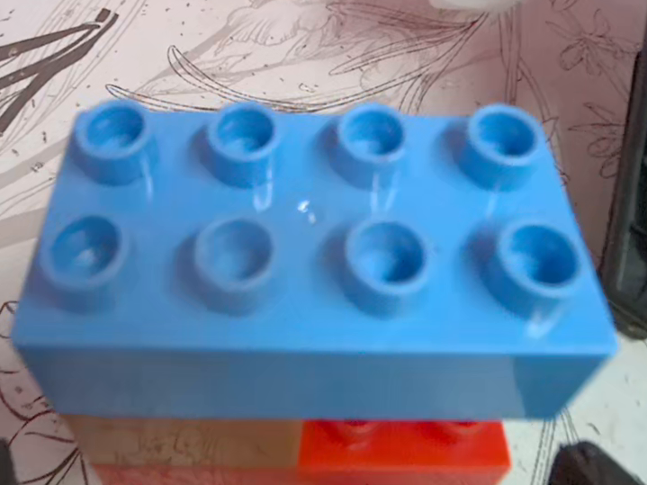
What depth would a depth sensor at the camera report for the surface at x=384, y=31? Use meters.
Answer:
0.246
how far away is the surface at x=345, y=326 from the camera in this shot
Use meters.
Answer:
0.068
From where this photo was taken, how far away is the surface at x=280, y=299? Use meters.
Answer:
0.069
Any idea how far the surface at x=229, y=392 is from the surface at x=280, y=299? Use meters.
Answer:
0.014
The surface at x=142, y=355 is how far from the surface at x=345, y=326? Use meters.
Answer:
0.022
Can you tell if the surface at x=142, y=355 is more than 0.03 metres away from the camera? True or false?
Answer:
true
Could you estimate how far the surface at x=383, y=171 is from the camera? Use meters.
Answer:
0.074
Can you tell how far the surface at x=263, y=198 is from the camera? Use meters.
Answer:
0.074
